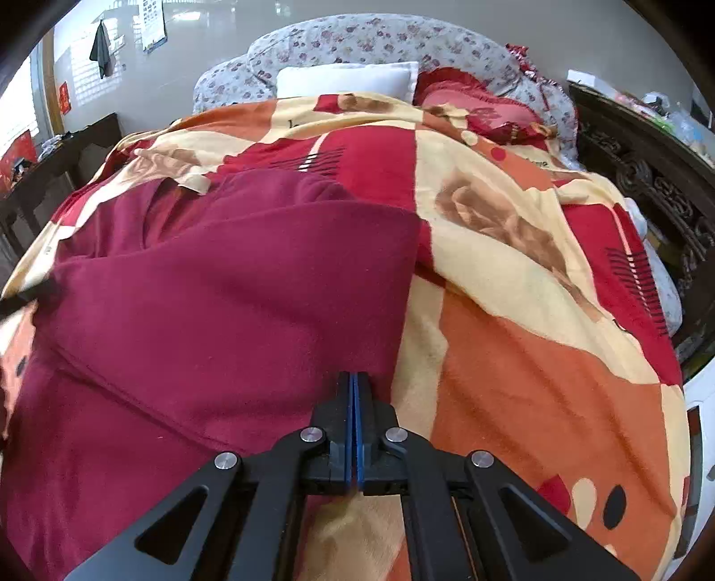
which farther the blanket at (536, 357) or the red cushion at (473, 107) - the red cushion
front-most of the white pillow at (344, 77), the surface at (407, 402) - the surface at (407, 402)
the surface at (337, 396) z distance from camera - 99 mm
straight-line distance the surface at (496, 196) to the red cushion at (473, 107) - 482 mm
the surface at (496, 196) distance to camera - 279 mm
